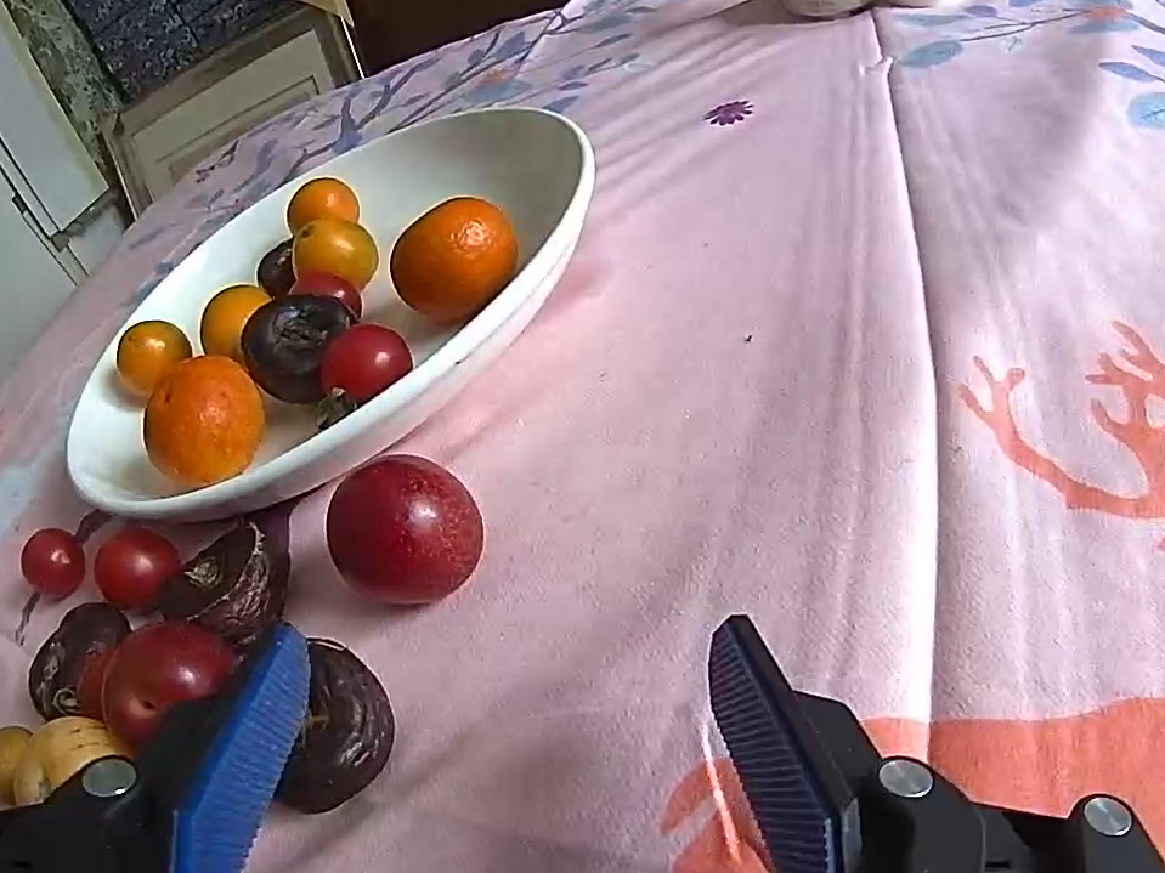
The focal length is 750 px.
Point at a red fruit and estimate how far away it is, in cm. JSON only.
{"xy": [401, 523], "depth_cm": 17.5}
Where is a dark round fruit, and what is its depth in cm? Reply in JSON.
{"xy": [287, 338], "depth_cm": 25.5}
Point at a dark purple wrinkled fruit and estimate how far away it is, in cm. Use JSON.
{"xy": [348, 732], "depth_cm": 15.2}
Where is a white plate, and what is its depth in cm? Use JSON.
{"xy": [530, 162], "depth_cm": 31.3}
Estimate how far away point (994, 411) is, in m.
0.156
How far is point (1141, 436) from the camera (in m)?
0.131
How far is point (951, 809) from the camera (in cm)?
6.4
